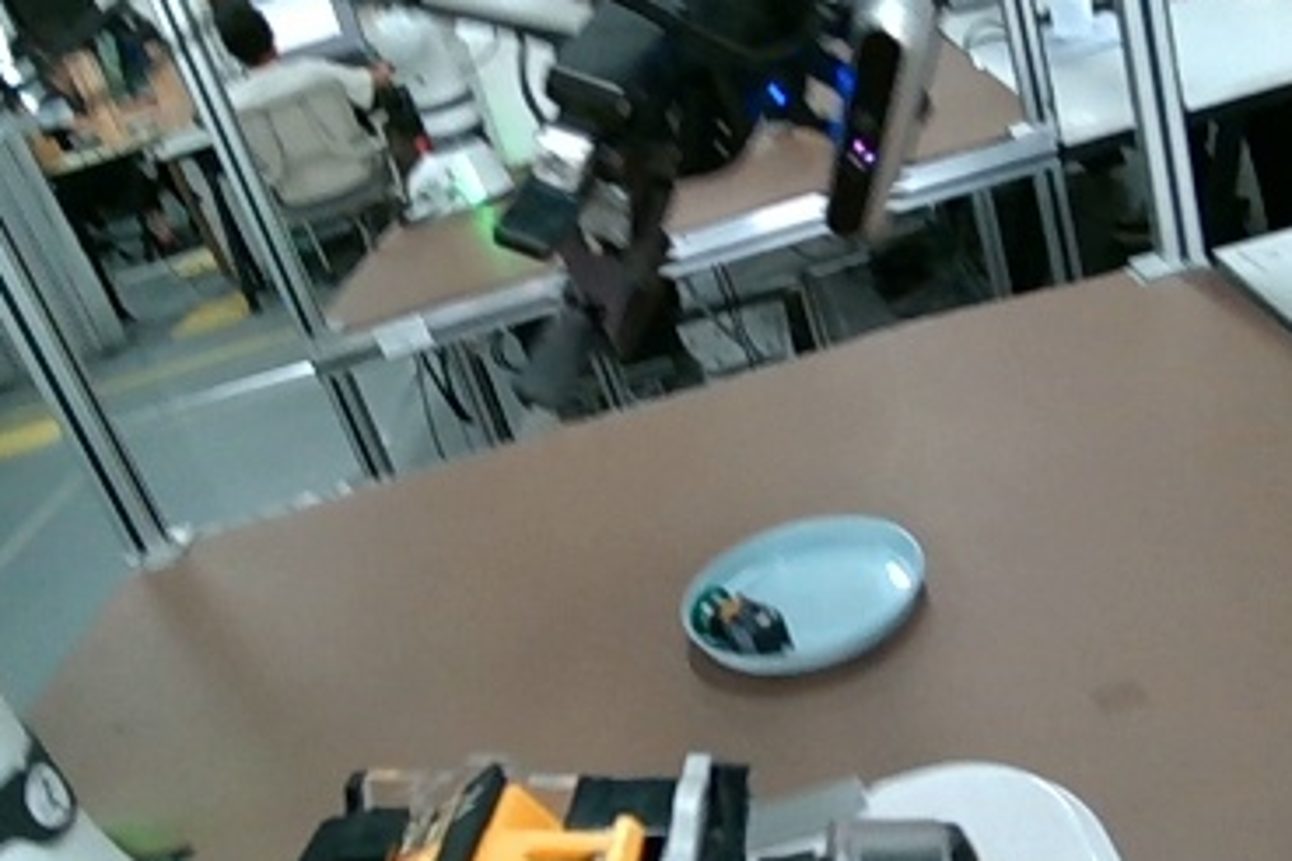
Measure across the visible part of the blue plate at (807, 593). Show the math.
Physical span ≈ 18.4 cm
Edge pixels: (682, 628), (927, 567)
Span in the image = √((927 - 682)² + (628 - 567)²) = 252 px
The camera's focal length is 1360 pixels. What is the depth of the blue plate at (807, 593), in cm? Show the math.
Distance from the camera = focal length × physical span / span in the image = 1360 × 18.4 / 252 = 99.3 cm
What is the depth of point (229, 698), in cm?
113.1
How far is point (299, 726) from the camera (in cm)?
106.1
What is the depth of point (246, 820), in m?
0.962
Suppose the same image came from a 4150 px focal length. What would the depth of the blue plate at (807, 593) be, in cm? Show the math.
Distance from the camera = focal length × physical span / span in the image = 4150 × 18.4 / 252 = 303.0 cm
